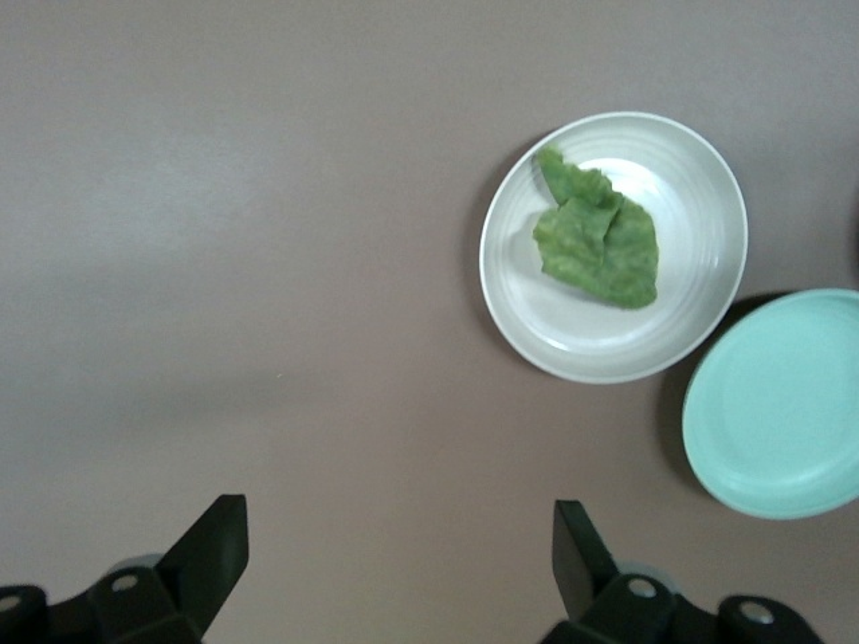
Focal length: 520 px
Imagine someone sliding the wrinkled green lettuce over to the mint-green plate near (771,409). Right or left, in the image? right
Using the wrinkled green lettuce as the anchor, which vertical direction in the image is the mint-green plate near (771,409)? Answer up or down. down
